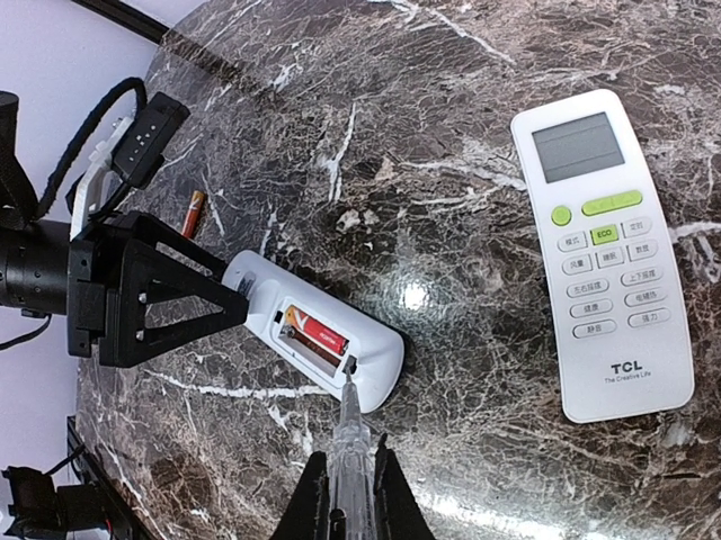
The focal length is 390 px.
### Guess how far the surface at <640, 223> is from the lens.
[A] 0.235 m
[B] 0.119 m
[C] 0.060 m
[B]

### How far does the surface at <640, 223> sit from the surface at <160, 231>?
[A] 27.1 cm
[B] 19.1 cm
[A]

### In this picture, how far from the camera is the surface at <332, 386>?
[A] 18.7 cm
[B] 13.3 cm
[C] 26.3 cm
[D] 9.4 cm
[A]

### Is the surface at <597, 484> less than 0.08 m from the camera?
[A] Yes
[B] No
[B]

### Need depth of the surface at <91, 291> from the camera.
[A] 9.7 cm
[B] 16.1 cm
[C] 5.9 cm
[B]

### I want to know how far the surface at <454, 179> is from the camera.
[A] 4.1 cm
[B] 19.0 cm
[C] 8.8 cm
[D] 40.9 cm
[B]

